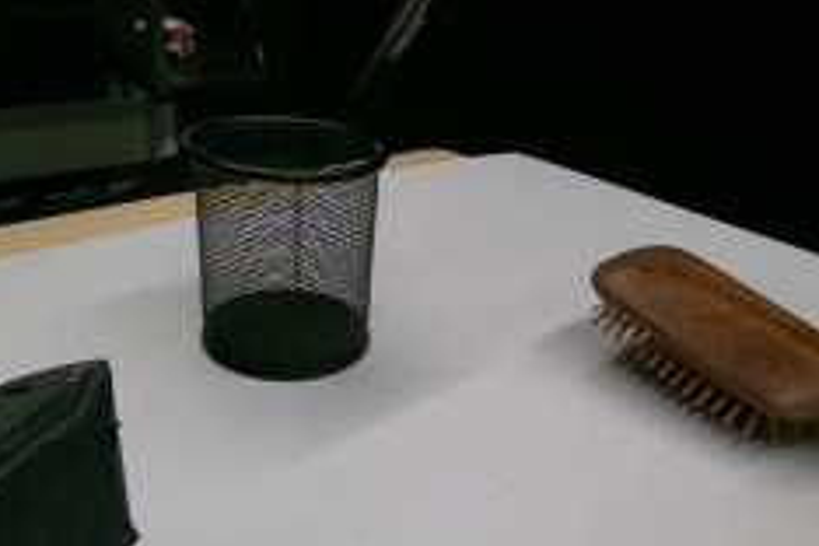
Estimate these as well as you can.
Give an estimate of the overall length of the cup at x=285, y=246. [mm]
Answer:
127
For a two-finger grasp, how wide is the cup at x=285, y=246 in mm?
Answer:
77
